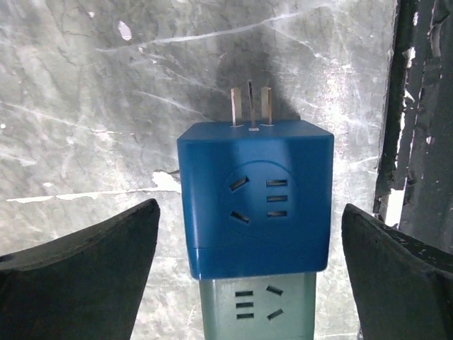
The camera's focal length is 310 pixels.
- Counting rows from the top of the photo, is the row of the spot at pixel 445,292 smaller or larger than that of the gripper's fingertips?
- The row number is larger for the spot at pixel 445,292.
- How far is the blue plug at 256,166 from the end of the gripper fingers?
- Something like 4.2 cm.
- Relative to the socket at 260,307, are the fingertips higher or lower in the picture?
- The fingertips are higher in the picture.
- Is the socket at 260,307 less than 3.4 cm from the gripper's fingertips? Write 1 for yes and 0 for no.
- 0
